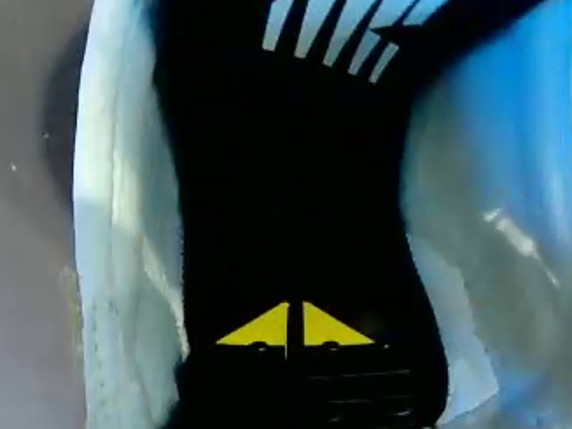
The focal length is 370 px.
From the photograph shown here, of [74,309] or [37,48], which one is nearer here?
[37,48]

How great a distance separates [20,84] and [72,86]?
0.080ft

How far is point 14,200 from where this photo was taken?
0.397ft

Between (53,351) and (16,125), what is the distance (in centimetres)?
10.7

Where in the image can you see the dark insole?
(299, 151)

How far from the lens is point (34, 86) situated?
0.357ft

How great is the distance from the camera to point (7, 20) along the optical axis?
97 millimetres

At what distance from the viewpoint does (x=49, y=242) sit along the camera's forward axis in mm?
129

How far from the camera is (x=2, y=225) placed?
4.84 inches

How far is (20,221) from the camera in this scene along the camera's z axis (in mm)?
124

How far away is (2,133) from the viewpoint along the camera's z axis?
0.366ft

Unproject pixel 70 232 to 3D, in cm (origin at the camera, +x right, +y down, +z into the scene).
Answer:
(-8.6, 0.9, 12.9)

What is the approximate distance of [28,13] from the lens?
0.098m

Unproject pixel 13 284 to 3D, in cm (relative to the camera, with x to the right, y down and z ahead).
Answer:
(-12.3, 3.6, 13.2)

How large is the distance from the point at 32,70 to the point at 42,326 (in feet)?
0.371

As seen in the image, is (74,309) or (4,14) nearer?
(4,14)

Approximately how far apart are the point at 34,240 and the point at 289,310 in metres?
0.110
